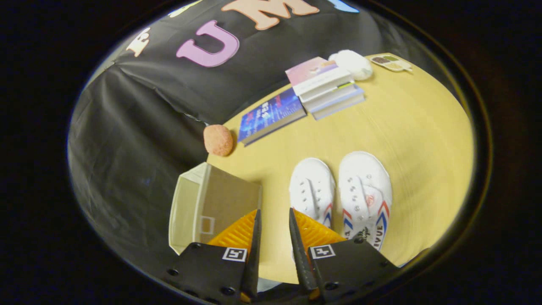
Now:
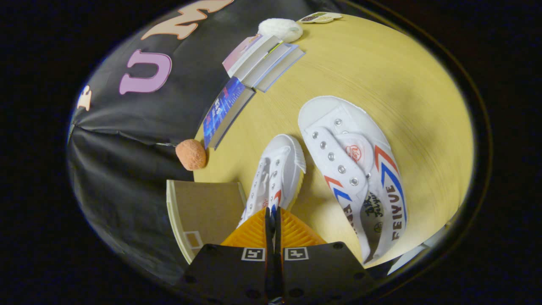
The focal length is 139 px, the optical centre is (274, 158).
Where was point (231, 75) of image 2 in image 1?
[297, 93]
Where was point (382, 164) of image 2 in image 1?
[382, 213]
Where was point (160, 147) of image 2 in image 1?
[187, 118]
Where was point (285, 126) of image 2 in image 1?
[324, 157]
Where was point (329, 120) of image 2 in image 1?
[363, 173]
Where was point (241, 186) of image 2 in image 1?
[262, 189]
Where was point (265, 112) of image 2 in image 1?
[309, 137]
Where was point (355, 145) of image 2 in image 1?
[372, 195]
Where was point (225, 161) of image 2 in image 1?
[253, 161]
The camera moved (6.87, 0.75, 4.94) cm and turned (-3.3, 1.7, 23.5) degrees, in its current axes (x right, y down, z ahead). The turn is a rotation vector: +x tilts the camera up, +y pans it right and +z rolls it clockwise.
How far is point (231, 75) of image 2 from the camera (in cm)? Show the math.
Match in image 1: (297, 93)
Lens distortion: too large to triangulate
Depth ≈ 26.2 cm
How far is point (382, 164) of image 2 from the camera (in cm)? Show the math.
Match in image 1: (382, 213)
Lens distortion: too large to triangulate
Depth ≈ 9.6 cm
